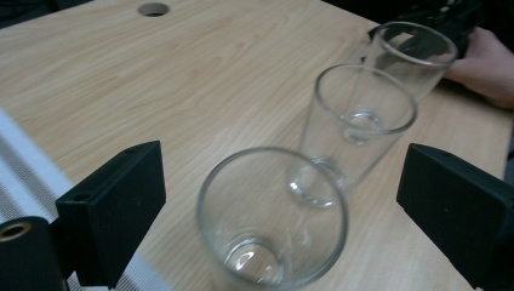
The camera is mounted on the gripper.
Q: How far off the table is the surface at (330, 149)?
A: roughly 8.3 cm
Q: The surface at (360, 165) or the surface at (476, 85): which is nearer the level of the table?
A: the surface at (476, 85)
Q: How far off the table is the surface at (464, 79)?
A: roughly 3.0 cm
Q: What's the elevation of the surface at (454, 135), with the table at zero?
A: roughly 0.0 cm
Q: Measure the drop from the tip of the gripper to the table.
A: roughly 11.8 cm
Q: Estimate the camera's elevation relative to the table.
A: roughly 21.1 cm
